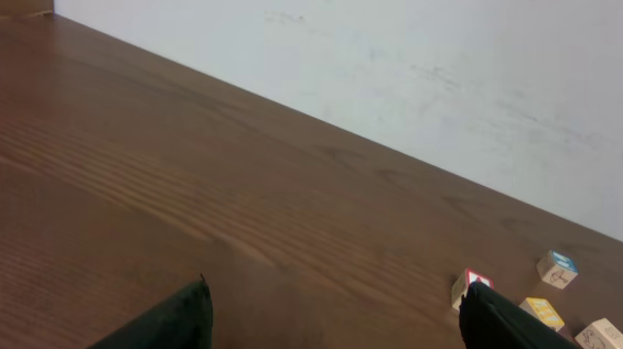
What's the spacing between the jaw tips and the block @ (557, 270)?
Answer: 442 millimetres
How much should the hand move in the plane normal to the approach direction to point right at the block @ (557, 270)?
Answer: right: 269 millimetres, then down: 226 millimetres
